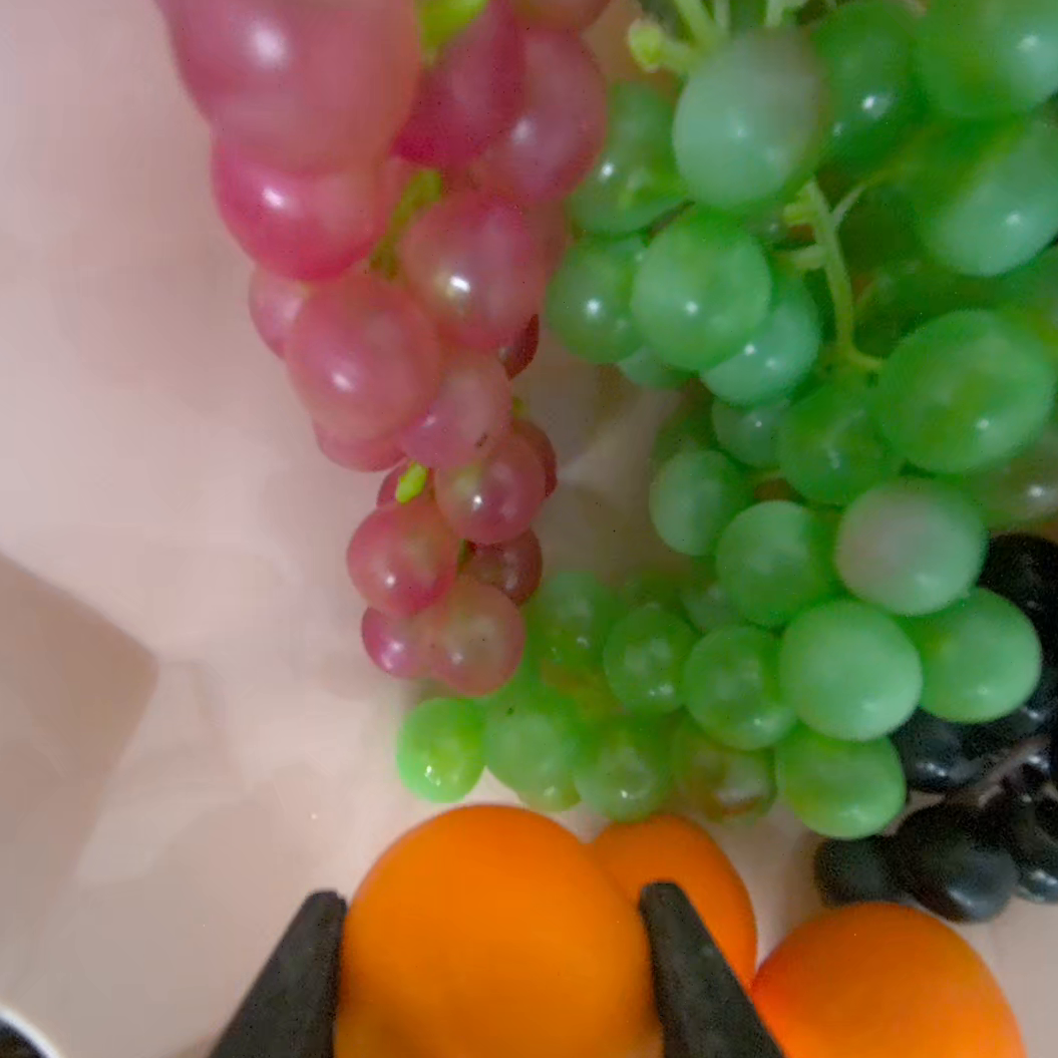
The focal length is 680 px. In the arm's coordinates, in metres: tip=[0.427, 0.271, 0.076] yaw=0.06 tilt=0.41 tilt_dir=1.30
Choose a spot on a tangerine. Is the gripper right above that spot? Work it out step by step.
Tangerine: at (500, 1041)
Going straight down, the gripper lands at: (488, 924)
Error right in the image: about -0.002 m
Error up in the image: about 0.003 m
Image right, in the arm's axes = (cos(yaw), sin(yaw)) = (cos(0.06), sin(0.06)) = (0.998, 0.060)
Image up, in the arm's axes = (-sin(yaw), cos(yaw)) = (-0.060, 0.998)
Move = error right * image right + error up * image up = -0.002 * (0.998, 0.060) + 0.003 * (-0.060, 0.998) = (-0.002, 0.003) m
Goal = tip + move = (0.427, 0.271) + (-0.002, 0.003) = (0.425, 0.274) m
Distance to move = sqrt((-0.002)^2 + 0.003^2) = 0.004 m
Lined up (within 0.02 m)? 0.004 < 0.02, so yes
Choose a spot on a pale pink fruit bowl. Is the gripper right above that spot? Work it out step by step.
Pale pink fruit bowl: at (12, 753)
Going straight down, the gripper lands at: (488, 924)
Error right in the image: about -0.067 m
Error up in the image: about 0.021 m
Image right, in the arm's axes = (cos(yaw), sin(yaw)) = (cos(0.06), sin(0.06)) = (0.998, 0.060)
Image up, in the arm's axes = (-sin(yaw), cos(yaw)) = (-0.060, 0.998)
Move = error right * image right + error up * image up = -0.067 * (0.998, 0.060) + 0.021 * (-0.060, 0.998) = (-0.068, 0.017) m
Goal = tip + move = (0.427, 0.271) + (-0.068, 0.017) = (0.359, 0.288) m
Distance to move = sqrt((-0.068)^2 + 0.017^2) = 0.070 m
Lined up (within 0.02 m)? 0.070 >= 0.02, so no
